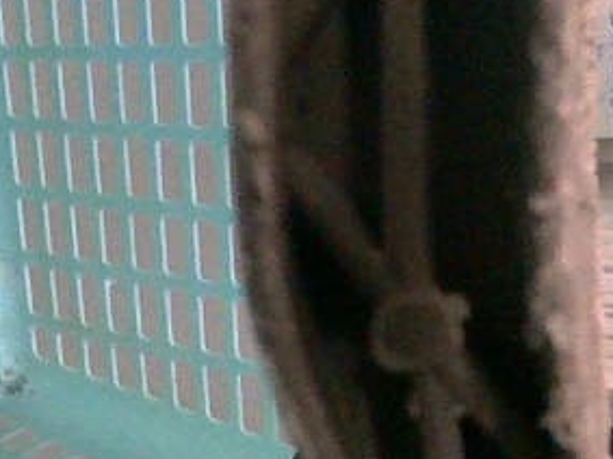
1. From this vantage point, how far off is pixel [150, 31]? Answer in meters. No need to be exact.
Approximately 0.28m
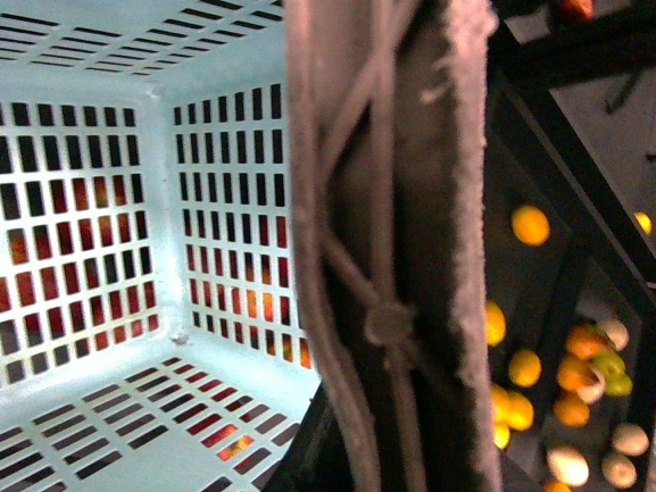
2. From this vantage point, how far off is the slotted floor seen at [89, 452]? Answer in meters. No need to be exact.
Approximately 0.24m
